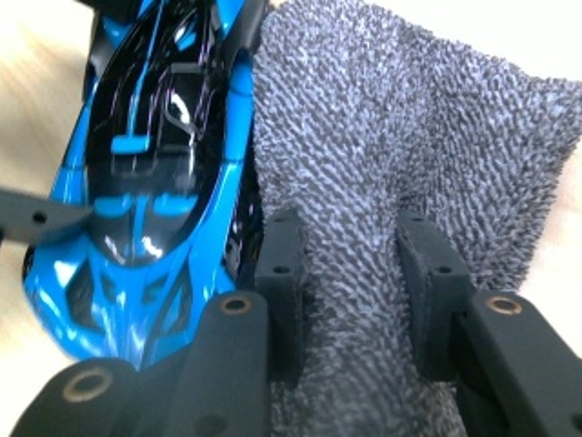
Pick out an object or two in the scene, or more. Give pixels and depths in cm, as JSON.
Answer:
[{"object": "grey sock", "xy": [417, 144], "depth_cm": 9.5}]

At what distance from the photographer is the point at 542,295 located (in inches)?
4.38

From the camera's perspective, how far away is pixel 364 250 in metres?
0.084

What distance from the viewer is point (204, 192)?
0.113 metres

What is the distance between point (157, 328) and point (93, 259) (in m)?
0.031

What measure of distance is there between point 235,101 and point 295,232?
58 mm

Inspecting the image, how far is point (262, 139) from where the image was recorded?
9.8cm

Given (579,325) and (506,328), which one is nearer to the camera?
(506,328)

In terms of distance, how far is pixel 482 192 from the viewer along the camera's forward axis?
0.297 feet

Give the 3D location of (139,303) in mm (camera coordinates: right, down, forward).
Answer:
(-41, 23, 109)

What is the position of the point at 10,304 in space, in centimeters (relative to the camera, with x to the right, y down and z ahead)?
(-9.7, 3.0, 14.0)

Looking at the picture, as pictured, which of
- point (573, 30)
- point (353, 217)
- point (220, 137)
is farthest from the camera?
point (573, 30)

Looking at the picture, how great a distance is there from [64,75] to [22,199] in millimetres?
105

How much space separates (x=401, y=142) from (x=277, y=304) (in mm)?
50

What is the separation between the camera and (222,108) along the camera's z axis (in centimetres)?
12.1

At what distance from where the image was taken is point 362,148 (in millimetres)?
92

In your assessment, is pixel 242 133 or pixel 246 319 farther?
pixel 242 133

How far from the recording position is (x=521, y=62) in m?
0.139
